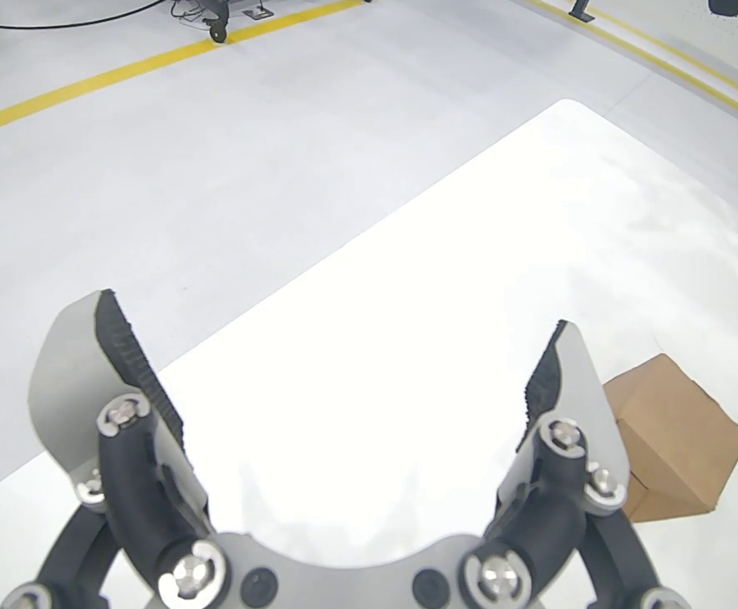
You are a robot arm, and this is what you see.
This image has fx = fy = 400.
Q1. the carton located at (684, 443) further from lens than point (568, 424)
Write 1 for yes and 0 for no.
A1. 1

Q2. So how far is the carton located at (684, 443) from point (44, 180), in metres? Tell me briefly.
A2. The estimated distance from point (44, 180) to the carton located at (684, 443) is 1.562 metres.

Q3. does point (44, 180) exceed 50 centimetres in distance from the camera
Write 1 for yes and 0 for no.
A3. 1

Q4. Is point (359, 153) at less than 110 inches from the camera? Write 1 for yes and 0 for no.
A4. 1

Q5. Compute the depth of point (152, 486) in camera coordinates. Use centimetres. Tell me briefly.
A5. In camera coordinates, point (152, 486) has a depth of 7.1 centimetres.

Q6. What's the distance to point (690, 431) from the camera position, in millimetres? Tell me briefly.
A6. The z-distance from the camera to point (690, 431) is 270 millimetres.

